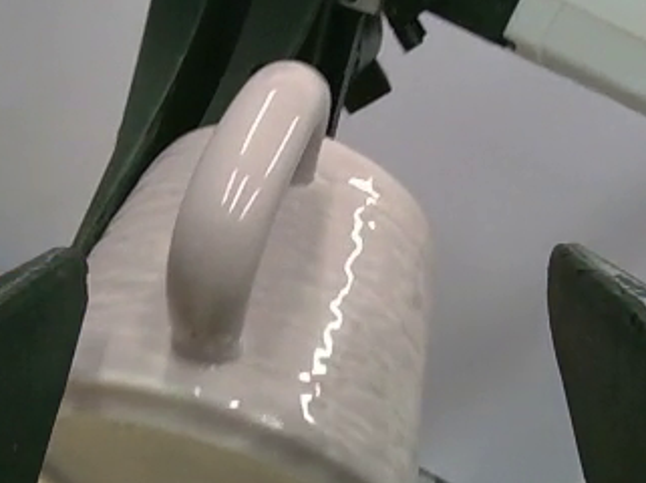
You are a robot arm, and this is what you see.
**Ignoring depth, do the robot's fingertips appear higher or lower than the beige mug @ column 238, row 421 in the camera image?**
higher

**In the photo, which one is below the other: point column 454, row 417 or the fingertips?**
point column 454, row 417

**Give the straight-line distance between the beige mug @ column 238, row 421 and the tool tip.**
3.5 centimetres

